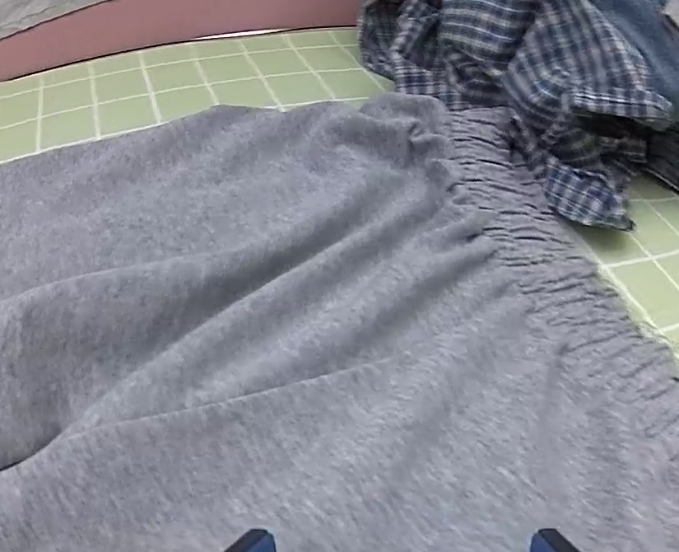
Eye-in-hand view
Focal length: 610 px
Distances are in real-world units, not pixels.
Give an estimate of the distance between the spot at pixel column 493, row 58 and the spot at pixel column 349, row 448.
~239mm
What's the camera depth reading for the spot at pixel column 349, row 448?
~201mm
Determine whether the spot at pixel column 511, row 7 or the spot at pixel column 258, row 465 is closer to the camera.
the spot at pixel column 258, row 465
